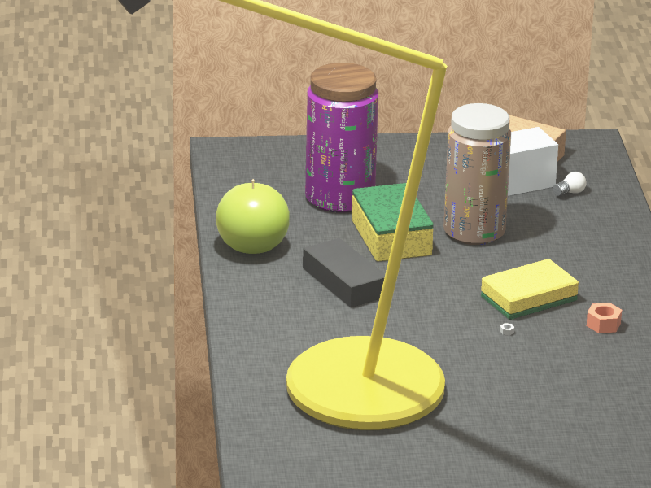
1. Estimate how far from the lens the jar at (477,174) is.
2.90 m.
2. Would the spot at (412,388) be farther from the viewpoint than the spot at (256,85)? Write 1 for yes and 0 for no.
0
3. What depth does the camera see the bulb at (570,184) at?
3.04 m.
